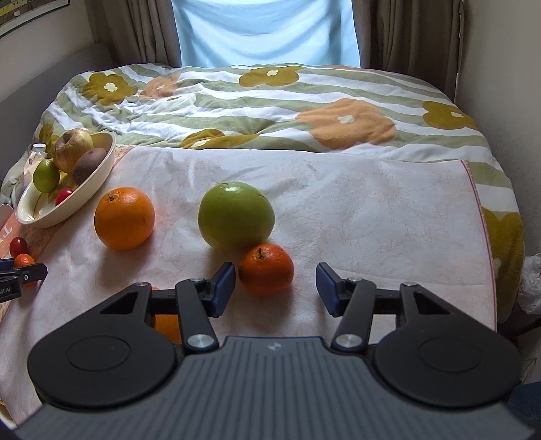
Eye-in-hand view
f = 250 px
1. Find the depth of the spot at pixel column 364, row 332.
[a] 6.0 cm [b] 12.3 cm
a
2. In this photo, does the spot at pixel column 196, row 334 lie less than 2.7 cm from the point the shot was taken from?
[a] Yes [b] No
b
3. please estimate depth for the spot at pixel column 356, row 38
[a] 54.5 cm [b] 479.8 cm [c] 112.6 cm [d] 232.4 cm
c
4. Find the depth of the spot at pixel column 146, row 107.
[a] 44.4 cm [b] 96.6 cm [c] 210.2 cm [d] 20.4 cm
b
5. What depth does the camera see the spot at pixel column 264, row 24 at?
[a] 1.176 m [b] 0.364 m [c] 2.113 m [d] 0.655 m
a
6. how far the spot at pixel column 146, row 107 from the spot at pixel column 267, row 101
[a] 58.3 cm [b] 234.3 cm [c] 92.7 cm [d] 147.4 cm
a
